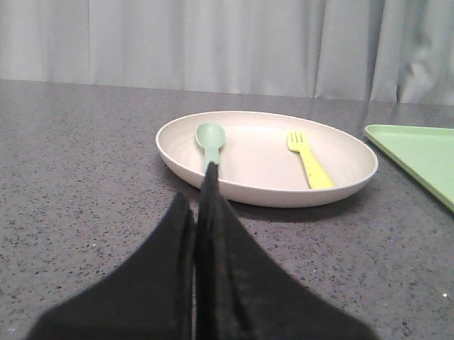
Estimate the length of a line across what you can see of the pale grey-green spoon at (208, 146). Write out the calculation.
True span ~ 2.7 cm
Edge pixels: (199, 146), (222, 146)
Span in pixels = 222 - 199 = 23 px
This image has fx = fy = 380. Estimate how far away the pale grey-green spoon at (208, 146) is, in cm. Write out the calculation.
Depth = focal length * true span / span in pixels = 380 * 2.7 / 23 = 44.6 cm
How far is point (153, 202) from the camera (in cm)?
33.5
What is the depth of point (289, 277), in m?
0.075
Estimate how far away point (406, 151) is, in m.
0.496
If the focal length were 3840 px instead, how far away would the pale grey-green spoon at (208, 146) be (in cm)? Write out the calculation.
Depth = focal length * true span / span in pixels = 3840 * 2.7 / 23 = 450.8 cm
